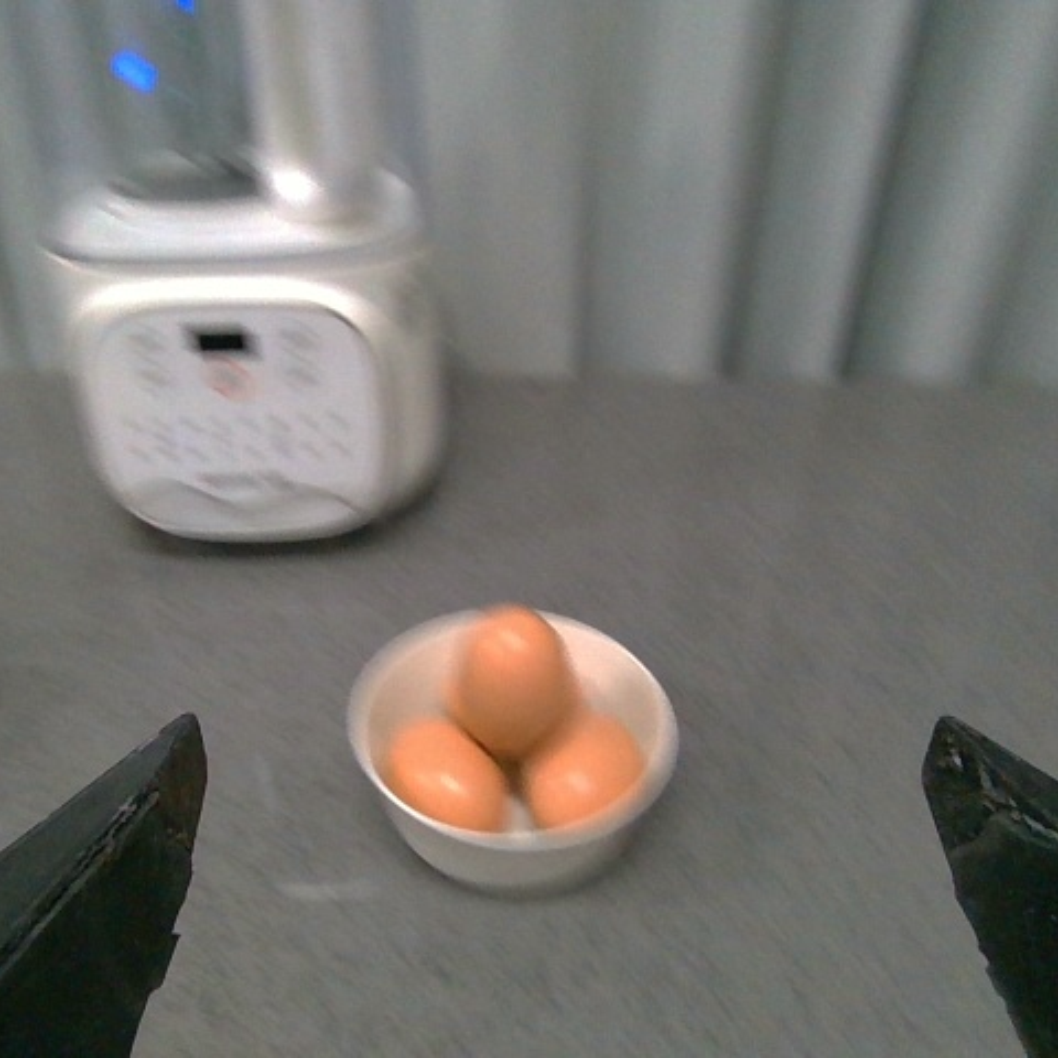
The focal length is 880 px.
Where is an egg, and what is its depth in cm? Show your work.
Position in the image: (439, 772)
Edges: (394, 737), (505, 820)
Size in pixels = sqrt((505 - 394)**2 + (820 - 737)**2) = 139 px
Physical size ~ 5.1 cm
Depth = focal length * physical size / size in pixels = 880 * 5.1 / 139 = 32.3 cm
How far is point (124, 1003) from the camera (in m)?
0.083
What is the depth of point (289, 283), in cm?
41.0
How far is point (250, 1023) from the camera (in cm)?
27.8
